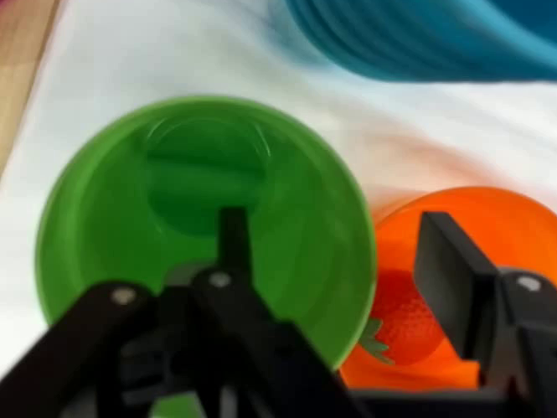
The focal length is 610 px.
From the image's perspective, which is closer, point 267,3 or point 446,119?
point 267,3

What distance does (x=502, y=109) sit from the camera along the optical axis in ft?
1.05

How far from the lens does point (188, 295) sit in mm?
125

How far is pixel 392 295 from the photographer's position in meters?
0.30

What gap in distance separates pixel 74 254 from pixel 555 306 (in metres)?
0.14

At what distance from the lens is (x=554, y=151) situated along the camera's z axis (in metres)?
0.33

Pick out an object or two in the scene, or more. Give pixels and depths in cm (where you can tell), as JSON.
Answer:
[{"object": "orange bowl", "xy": [528, 234], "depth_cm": 29.8}, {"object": "red strawberry", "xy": [404, 326], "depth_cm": 30.0}, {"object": "tall green cup", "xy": [93, 216]}]

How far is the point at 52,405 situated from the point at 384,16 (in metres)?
0.09

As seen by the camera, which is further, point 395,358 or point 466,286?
point 395,358

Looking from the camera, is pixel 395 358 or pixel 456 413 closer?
pixel 456 413

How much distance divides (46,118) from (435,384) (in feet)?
0.76

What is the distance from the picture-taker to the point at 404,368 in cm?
30.9

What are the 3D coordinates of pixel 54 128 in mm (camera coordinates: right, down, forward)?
(-110, -39, 291)

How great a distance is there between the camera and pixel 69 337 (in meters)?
0.10

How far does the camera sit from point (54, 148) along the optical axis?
0.29 m

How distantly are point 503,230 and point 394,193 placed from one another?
5.4 centimetres

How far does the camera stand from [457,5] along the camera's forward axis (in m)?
0.08

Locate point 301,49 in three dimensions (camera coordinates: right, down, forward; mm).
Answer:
(11, -78, 299)
